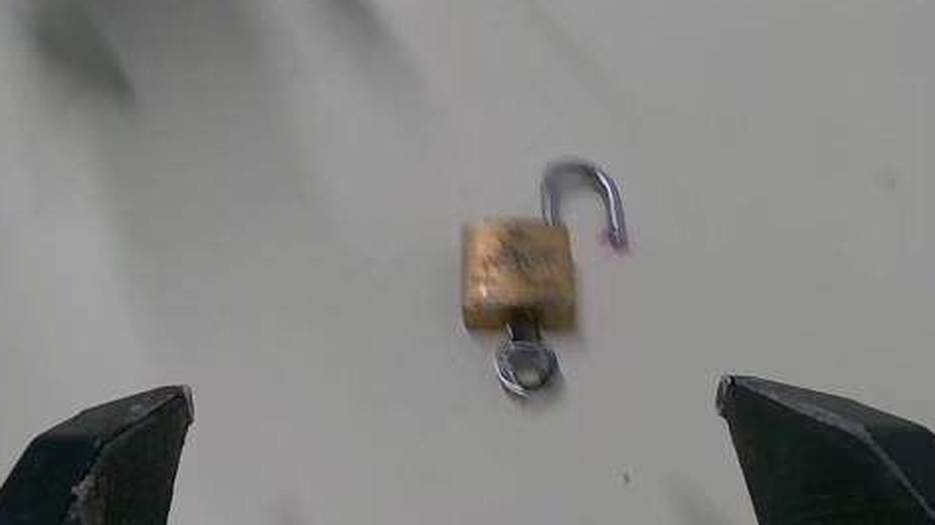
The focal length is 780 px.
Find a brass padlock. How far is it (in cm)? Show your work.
Pixel: (518, 258)
Endpoints: (464, 229), (573, 290)
Apparent size = √((573 − 464)² + (290 − 229)²) = 125 px
Actual size ≈ 2.8 cm
Depth = focal length × actual size / apparent size = 780 × 2.8 / 125 = 17.5 cm
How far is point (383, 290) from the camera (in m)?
0.178
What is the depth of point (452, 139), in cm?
20.2
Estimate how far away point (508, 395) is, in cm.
16.3
